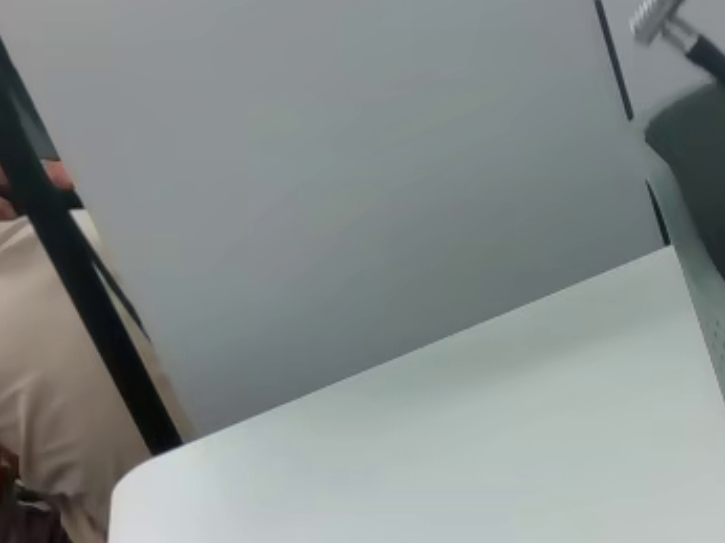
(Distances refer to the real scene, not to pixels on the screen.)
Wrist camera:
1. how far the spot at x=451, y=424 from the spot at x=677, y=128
275 millimeters
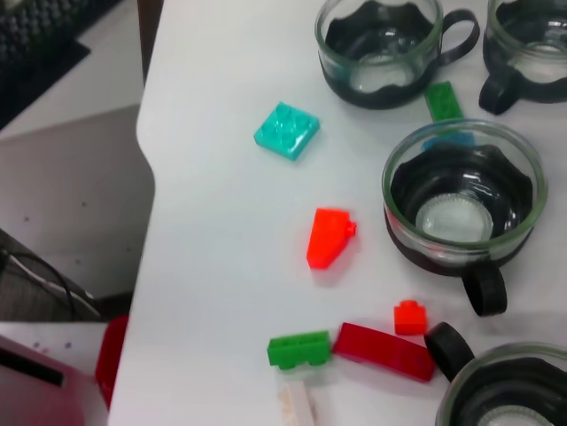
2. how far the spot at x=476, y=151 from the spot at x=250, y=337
157 millimeters
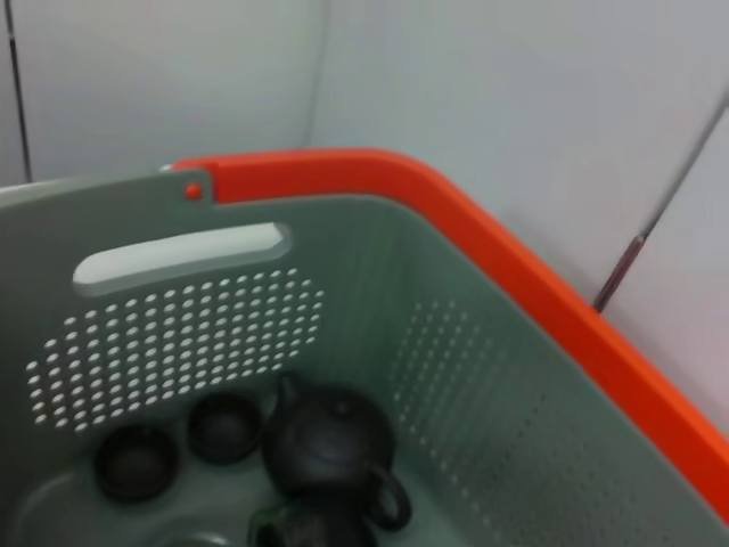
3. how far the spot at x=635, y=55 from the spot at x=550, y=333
189 millimeters
